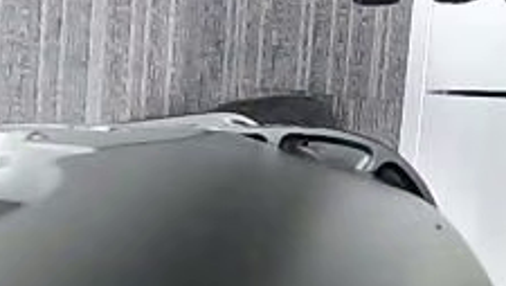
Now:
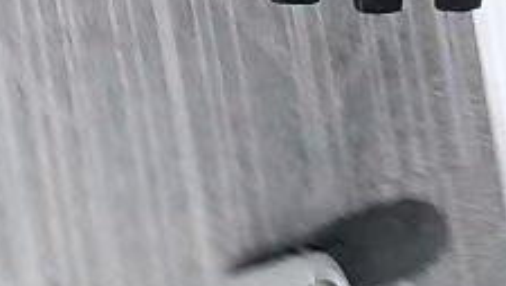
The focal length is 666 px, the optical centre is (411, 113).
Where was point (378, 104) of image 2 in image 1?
[303, 20]
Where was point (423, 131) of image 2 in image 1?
[338, 58]
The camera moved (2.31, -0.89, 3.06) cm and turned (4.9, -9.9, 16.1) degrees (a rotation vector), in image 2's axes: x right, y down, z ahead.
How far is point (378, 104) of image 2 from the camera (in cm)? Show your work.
In image 1: (303, 20)
Lens distortion: small
Without the rotation = (303, 20) rotated by (-4.9, 9.9, -16.1) degrees = (405, 95)
Shift in x = 405 - 378 = 27 px
Pixels from centre = 405 - 411 = -6 px
Depth = (focal length * move right - pixels from centre * move ahead) / shift = (666 * 2.31 - (-6) * 3.06) / 27 = (1538.46 - (-18.36)) / 27 = 1556.82 / 27 = 57.7 cm
